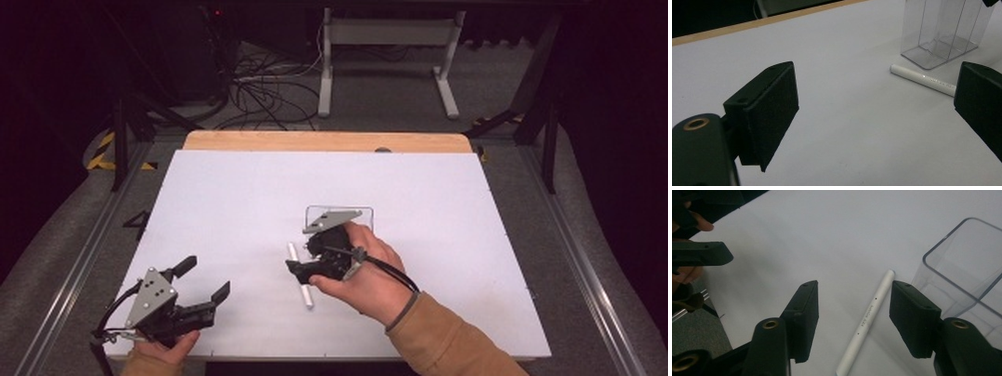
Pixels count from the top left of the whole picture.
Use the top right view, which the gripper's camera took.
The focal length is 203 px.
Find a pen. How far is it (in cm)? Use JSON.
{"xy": [923, 79], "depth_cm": 25.8}
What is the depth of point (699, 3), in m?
1.47
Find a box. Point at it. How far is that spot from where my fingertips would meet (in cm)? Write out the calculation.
Where the fingertips would meet: at (871, 73), depth ≈ 10.8 cm
Box: at (943, 16), depth ≈ 24.5 cm
Ahead = object depth - fingertip depth = 24.5 - 10.8 = 13.7 cm
Right of the fingertips ≈ 9.4 cm
Down from the fingertips ≈ -7.5 cm
Distance = √(ahead² + right² + down²) = √(13.7² + 9.4² + (-7.5)²) = 18.2 cm
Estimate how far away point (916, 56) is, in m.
0.30
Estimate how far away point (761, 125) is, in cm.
7.1
